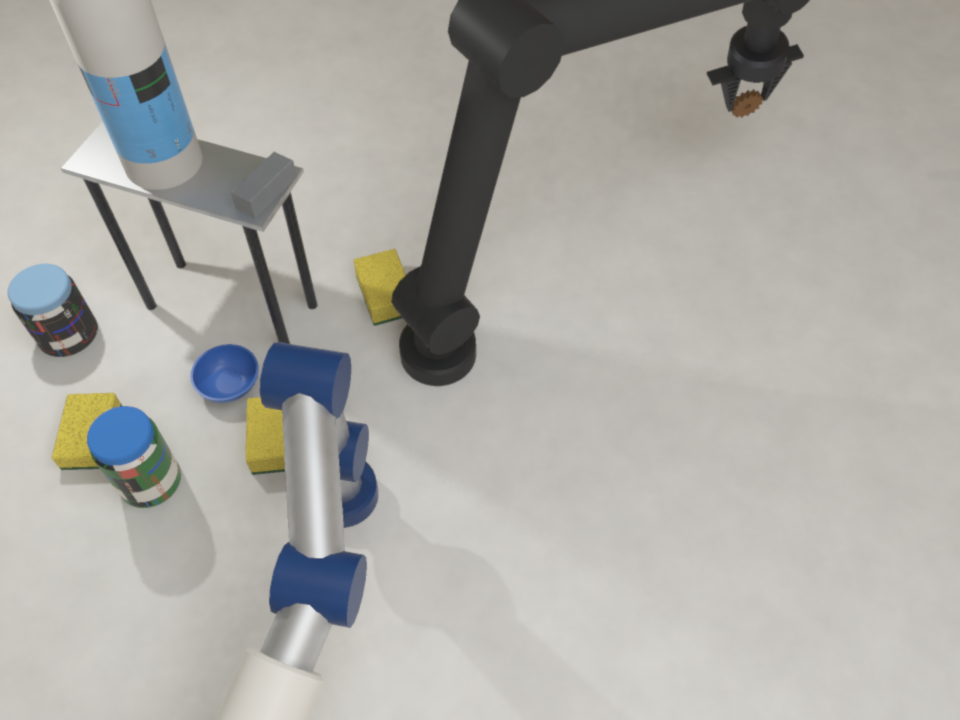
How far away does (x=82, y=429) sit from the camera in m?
1.123

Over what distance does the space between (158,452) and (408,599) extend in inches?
12.90

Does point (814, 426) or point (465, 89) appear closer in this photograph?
point (465, 89)

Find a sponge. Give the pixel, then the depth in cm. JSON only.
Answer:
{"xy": [379, 283], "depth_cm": 124.2}

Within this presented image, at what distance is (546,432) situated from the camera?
1158 millimetres

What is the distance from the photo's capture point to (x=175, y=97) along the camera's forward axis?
0.968 meters

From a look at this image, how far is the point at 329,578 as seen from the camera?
0.785m

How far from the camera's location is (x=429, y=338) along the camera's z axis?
1096 millimetres

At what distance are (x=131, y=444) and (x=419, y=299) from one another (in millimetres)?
364

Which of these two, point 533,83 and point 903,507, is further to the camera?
point 903,507

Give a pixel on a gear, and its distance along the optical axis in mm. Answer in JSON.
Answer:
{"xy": [747, 103], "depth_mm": 1239}

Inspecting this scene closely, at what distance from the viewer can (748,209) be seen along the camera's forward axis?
1.371 meters

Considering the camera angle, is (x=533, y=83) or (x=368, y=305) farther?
(x=368, y=305)

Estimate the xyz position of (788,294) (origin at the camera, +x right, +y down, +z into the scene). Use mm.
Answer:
(430, -91, 1281)

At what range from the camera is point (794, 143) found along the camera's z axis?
4.757 ft

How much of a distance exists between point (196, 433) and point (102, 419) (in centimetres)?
14.8

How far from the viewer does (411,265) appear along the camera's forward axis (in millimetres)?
1309

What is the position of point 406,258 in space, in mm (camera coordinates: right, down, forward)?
(-105, -145, 1316)

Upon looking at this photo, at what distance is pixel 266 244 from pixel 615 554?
26.17 inches
